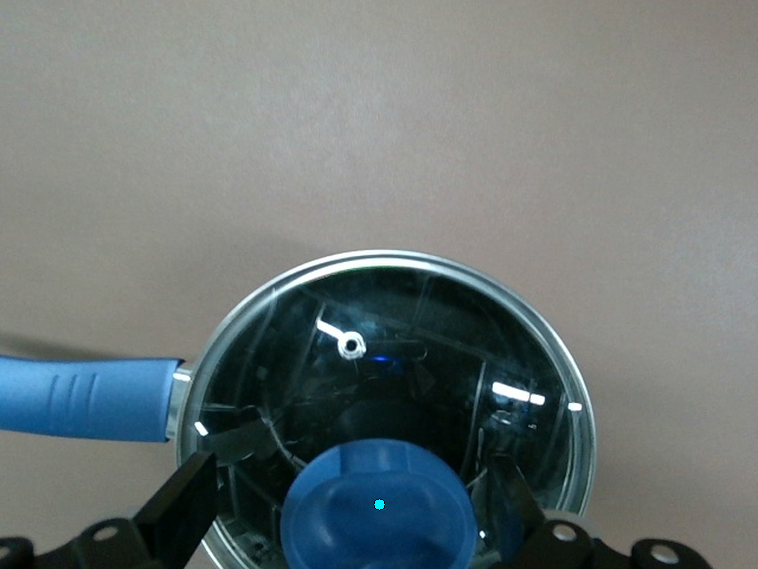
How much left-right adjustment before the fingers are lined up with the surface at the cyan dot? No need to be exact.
0.01 meters to the right
